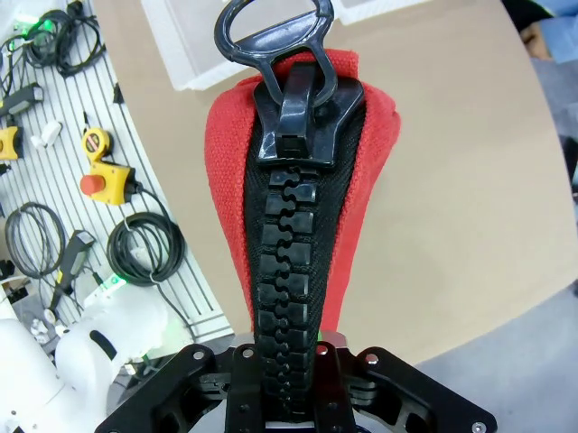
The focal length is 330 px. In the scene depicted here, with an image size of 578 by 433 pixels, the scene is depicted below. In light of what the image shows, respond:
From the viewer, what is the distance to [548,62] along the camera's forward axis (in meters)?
1.077

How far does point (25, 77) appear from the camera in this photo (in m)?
0.566

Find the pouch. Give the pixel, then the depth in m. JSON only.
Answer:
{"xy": [367, 152], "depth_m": 0.087}

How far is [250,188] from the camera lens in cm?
8.7

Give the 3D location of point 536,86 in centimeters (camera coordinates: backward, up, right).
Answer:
(-36.4, 20.7, 37.4)

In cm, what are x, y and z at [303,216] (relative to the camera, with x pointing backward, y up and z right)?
(-7.8, 0.1, 0.3)

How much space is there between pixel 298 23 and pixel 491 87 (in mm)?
427

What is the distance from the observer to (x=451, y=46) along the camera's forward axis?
372 mm

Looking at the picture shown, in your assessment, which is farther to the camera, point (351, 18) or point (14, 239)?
point (14, 239)

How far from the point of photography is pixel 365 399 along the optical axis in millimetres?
96

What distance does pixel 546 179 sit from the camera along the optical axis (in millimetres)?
392

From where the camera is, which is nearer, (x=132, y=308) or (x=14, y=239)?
(x=132, y=308)

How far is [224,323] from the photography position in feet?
2.108

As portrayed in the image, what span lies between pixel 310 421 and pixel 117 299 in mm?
580

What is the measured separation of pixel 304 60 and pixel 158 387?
10.7cm

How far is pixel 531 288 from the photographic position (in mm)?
429

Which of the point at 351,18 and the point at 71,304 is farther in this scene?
the point at 71,304

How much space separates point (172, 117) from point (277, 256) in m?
0.422
